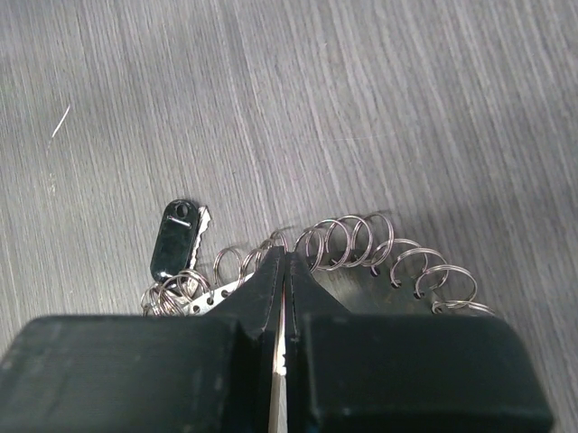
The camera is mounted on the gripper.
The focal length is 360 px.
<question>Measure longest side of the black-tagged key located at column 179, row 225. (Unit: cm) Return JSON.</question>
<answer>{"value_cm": 4}</answer>
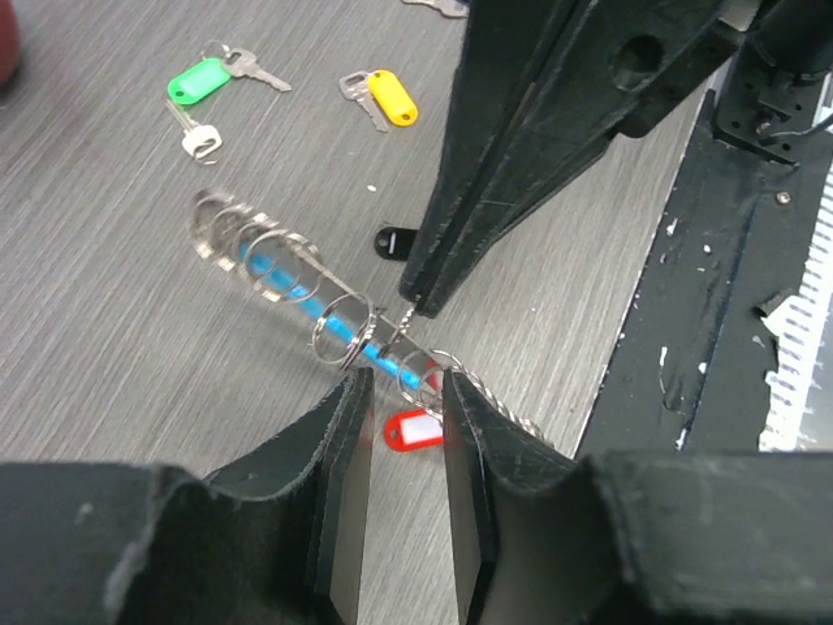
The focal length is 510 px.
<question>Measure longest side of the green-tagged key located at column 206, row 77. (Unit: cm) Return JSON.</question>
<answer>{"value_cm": 4}</answer>
